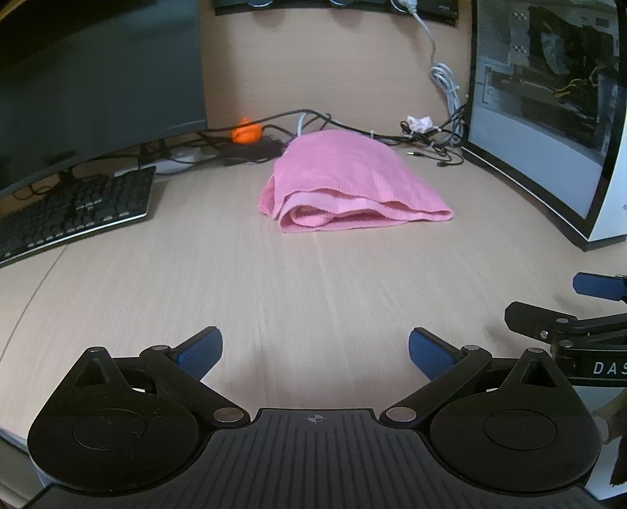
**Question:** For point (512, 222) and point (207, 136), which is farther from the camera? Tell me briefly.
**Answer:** Point (207, 136), I'd say.

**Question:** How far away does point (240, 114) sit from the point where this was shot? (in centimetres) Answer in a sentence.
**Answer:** I'd estimate 52 cm.

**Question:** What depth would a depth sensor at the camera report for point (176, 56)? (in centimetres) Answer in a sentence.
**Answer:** It's 33 cm away.

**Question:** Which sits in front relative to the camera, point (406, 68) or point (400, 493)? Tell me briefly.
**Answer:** Point (400, 493), I think.

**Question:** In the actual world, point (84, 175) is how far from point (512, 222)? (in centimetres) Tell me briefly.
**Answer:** Looks like 80 cm.

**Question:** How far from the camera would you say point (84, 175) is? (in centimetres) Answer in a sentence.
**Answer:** I'd estimate 48 cm.

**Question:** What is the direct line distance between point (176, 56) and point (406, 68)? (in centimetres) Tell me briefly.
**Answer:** Close to 44 cm.

